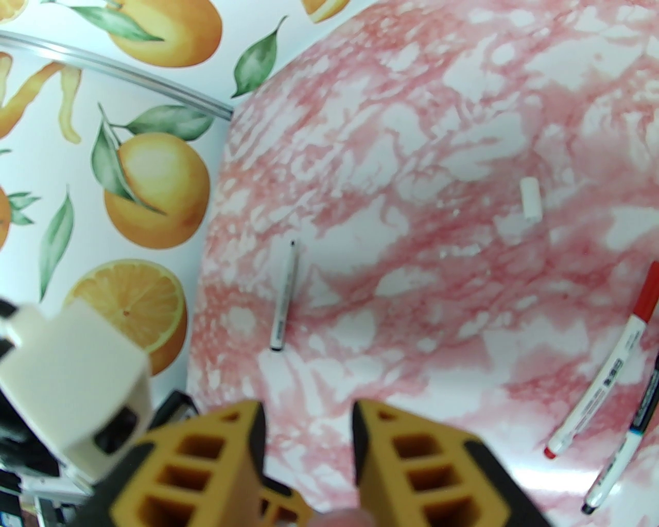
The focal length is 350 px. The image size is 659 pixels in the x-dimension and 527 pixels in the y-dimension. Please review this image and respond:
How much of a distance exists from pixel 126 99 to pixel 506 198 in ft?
2.636

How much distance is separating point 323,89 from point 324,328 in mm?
344

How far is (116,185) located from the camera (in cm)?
66.0

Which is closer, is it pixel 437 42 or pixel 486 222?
pixel 486 222

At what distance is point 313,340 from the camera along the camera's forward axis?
0.369 meters

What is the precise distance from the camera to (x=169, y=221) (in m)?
0.736

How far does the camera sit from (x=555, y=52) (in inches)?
7.81

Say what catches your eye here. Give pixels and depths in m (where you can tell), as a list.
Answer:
- loose white cap (531, 199): 0.204 m
- black cap (645, 406)

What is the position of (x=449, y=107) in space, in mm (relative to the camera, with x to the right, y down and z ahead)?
(136, -136, 291)

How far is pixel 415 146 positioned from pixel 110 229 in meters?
0.628

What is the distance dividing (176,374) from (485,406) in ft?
2.243

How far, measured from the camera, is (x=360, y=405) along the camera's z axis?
83 millimetres

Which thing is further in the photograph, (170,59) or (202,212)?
(202,212)

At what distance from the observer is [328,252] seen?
0.386 m

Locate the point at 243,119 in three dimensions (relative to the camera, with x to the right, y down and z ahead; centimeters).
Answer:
(-14.3, -27.9, 70.2)

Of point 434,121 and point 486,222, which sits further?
point 434,121

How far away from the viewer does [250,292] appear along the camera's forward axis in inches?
19.70

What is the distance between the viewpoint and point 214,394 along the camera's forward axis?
525 mm
